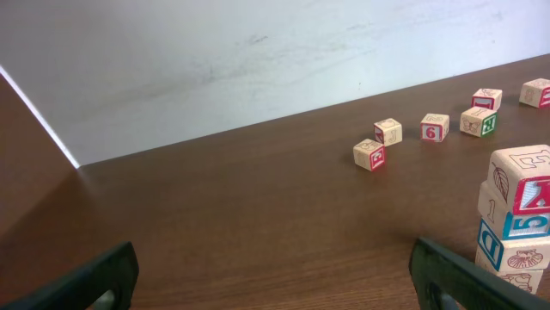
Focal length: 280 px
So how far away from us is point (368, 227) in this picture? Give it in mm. 309 mm
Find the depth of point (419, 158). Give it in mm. 385 mm
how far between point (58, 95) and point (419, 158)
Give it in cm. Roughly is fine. 73 cm
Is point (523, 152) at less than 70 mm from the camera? no
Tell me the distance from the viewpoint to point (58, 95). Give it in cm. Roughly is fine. 61 cm
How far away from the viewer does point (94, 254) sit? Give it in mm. 390 mm
